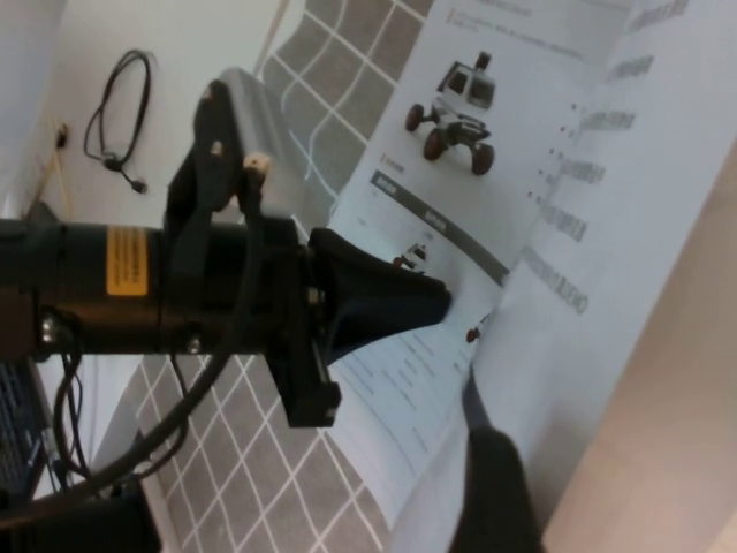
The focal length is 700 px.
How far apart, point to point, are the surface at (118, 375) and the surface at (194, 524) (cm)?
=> approximately 19.3 cm
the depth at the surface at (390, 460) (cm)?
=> approximately 39.2 cm
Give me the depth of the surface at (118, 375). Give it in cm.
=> approximately 66.7 cm
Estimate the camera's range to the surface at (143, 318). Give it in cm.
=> approximately 28.1 cm
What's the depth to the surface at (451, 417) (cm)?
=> approximately 35.2 cm
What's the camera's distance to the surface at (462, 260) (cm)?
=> approximately 37.4 cm
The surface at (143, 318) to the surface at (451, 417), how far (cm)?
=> approximately 15.9 cm
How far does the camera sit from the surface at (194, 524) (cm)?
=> approximately 53.8 cm
